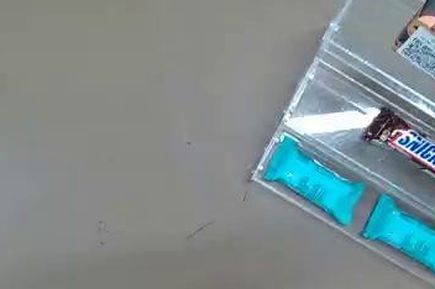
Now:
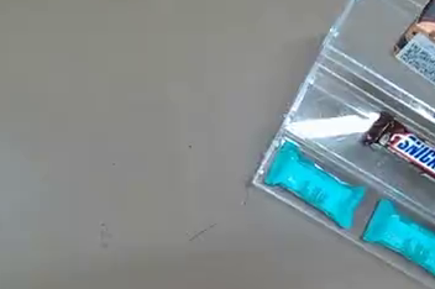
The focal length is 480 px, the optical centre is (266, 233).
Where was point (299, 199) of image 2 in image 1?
[298, 195]
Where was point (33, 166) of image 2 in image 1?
[31, 162]
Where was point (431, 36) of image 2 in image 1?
[433, 30]
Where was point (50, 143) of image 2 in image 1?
[47, 139]
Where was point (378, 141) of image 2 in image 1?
[379, 137]
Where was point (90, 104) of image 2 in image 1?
[88, 99]
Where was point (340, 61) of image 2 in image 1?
[340, 55]
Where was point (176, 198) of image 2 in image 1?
[174, 194]
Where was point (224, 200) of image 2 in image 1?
[223, 197]
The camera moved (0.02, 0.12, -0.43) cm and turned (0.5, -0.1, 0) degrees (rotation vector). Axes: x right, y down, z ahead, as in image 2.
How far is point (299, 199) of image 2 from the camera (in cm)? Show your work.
In image 1: (298, 195)
Lens distortion: small
With the camera's turn undone = (298, 195) rotated by (-0.5, 0.1, 0) degrees = (299, 199)
Disparity in x = 299 - 299 = 0 px, too small to triangulate
Depth ≈ 62.7 cm
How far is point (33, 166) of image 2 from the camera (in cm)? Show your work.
In image 1: (31, 162)
Lens distortion: small
With the camera's turn undone = (31, 162) rotated by (-0.5, 0.1, 0) degrees = (32, 166)
Disparity in x = 32 - 33 = -1 px, too small to triangulate
Depth ≈ 62.6 cm
